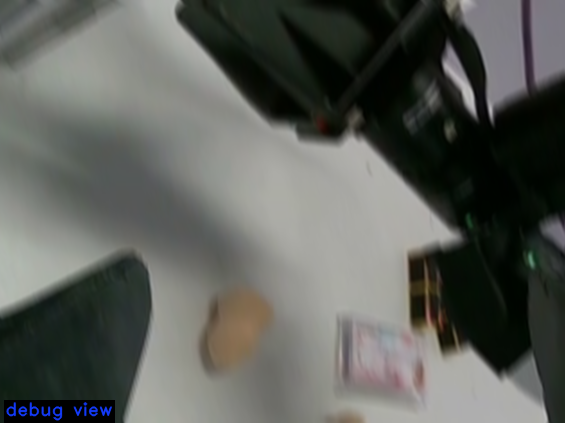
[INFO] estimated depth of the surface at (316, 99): 0.338 meters
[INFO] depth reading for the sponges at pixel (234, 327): 0.483 meters
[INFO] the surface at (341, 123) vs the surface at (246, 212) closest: the surface at (341, 123)
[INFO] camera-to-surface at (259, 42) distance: 0.330 meters
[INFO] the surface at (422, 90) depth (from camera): 0.363 meters
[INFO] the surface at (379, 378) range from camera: 0.604 meters
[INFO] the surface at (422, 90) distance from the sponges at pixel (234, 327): 0.213 meters
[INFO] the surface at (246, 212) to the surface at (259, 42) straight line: 0.235 meters
